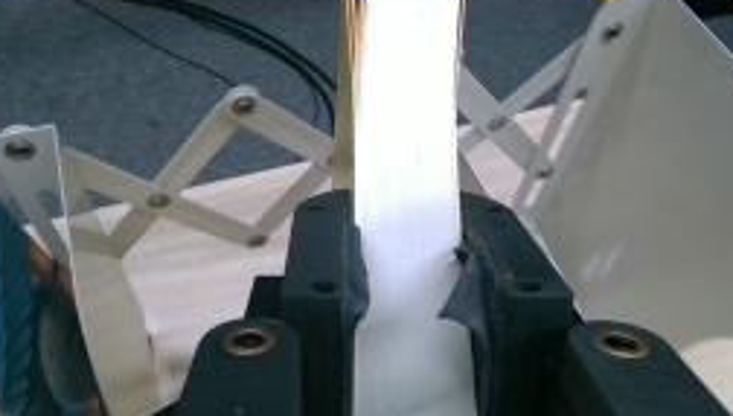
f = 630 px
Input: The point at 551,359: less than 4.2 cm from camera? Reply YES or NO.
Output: NO
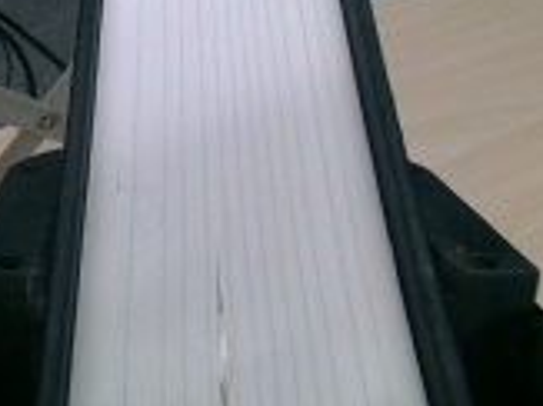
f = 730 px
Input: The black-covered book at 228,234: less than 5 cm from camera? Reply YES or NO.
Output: NO
